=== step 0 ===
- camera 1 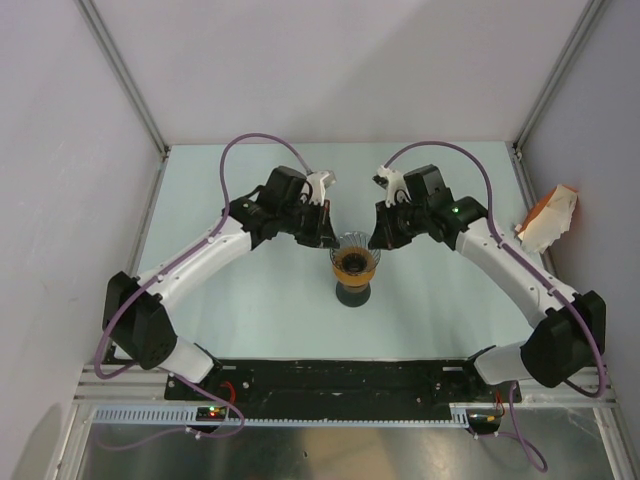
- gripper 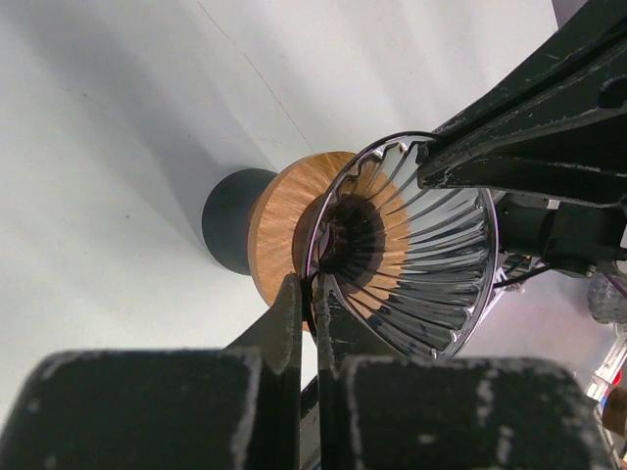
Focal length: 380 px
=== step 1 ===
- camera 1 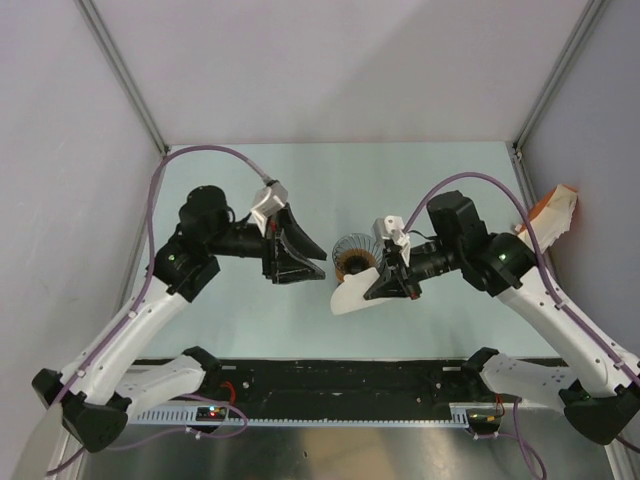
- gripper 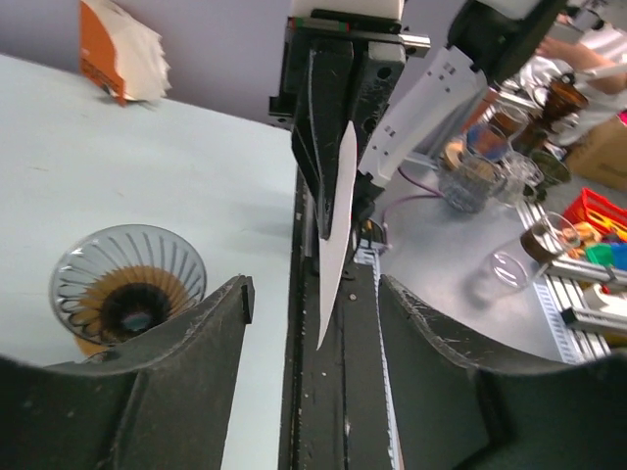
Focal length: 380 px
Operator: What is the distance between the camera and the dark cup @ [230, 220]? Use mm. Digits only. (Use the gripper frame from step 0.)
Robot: 284
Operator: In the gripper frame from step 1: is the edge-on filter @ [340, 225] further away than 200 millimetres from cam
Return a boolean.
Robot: true
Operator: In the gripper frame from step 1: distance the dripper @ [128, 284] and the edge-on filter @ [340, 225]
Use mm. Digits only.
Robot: 217
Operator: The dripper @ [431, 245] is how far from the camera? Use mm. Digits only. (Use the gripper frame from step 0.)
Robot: 203
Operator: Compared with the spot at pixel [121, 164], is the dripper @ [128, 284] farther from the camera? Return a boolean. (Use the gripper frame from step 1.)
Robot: false
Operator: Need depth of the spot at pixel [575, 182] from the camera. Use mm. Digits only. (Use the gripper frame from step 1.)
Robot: 2736
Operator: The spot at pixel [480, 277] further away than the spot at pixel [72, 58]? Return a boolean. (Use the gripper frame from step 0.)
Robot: false
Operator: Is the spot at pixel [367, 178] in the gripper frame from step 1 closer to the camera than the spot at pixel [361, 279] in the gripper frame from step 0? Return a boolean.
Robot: false
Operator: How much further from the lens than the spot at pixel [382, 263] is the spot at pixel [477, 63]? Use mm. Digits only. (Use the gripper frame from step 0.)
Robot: 229
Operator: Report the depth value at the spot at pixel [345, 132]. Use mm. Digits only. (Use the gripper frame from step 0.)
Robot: 363
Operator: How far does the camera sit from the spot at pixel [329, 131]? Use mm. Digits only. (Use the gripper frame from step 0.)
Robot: 354
